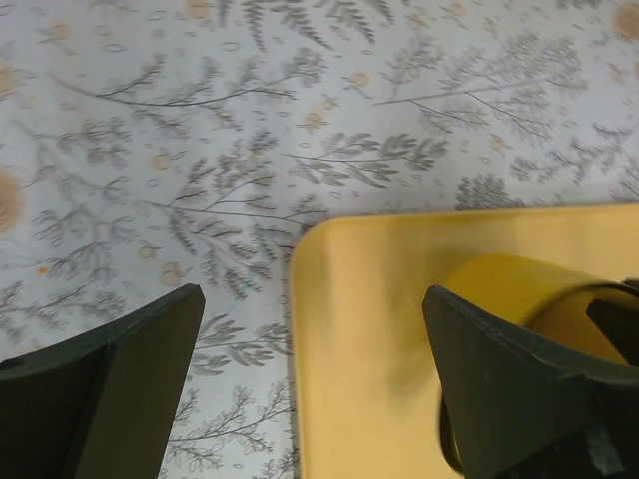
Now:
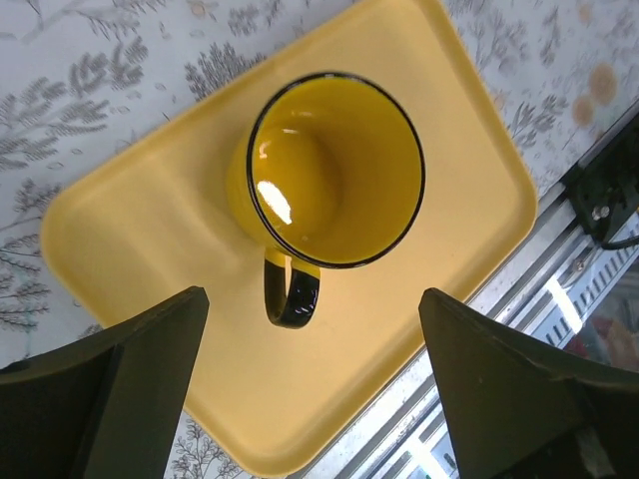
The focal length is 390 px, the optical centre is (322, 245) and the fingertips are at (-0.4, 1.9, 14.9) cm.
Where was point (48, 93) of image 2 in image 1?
[364, 144]
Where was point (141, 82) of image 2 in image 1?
[427, 171]
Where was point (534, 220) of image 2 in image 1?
out of view
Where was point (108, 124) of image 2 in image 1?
[387, 186]
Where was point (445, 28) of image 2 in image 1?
out of view
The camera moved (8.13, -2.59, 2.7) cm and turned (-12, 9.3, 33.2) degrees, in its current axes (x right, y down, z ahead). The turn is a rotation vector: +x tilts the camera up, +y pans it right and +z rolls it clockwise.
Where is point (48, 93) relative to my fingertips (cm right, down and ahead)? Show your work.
Match in image 1: (364, 144)
Lens distortion: small
Corrected for the turn = (364, 144) rotated by (12, -9.3, -33.2) degrees = (212, 65)
Parallax in x = 212 − 48 = 164 px
Pixels from centre = 212 − 322 = -110 px
Depth = (focal length × move right − pixels from centre × move ahead) / parallax = (390 × 8.13 − (-110) × 2.7) / 164 = (3170.7 − (-297)) / 164 = 3467.7 / 164 = 21.1 cm
Right of the camera ≈ -15.0 cm
Down from the camera ≈ -8.4 cm
From the fingertips = (right, down, depth) − fingertips = (-15.0, -8.4, 21.1) − (-0.4, 1.9, 14.9) = (-14.6, -10.3, 6.2) cm
Would closing now pinch that exact spot? no
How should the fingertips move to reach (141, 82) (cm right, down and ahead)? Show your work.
Match in image 1: (427, 171)
Lens distortion: small
Corrected for the turn = (427, 171) rotated by (12, -9.3, -33.2) degrees = (286, 57)
Parallax in x = 286 − 141 = 145 px
Pixels from centre = 286 − 322 = -36 px
Depth = (focal length × move right − pixels from centre × move ahead) / parallax = (390 × 8.13 − (-36) × 2.7) / 145 = (3170.7 − (-97.2)) / 145 = 3267.9 / 145 = 22.5 cm
Right of the camera ≈ -10.6 cm
Down from the camera ≈ -9.6 cm
From the fingertips = (right, down, depth) − fingertips = (-10.6, -9.6, 22.5) − (-0.4, 1.9, 14.9) = (-10.2, -11.5, 7.6) cm
Would closing now pinch that exact spot? no
